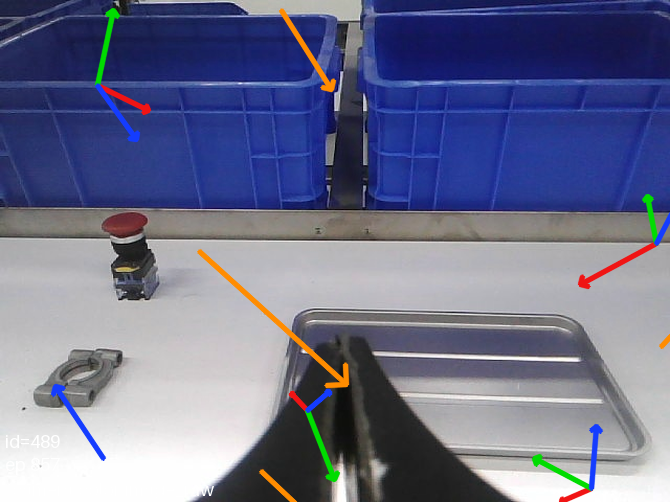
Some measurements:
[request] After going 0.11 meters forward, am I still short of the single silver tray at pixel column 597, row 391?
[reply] Yes.
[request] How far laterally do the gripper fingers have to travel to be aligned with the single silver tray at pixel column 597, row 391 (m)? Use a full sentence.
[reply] The lateral move that lines the hand up with the single silver tray at pixel column 597, row 391 is 0.182 meters to the right.
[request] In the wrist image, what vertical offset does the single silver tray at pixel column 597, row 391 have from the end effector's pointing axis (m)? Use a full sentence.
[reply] According to the wrist camera, the single silver tray at pixel column 597, row 391 sits relative to the claw's center line at 0.158 meters down.
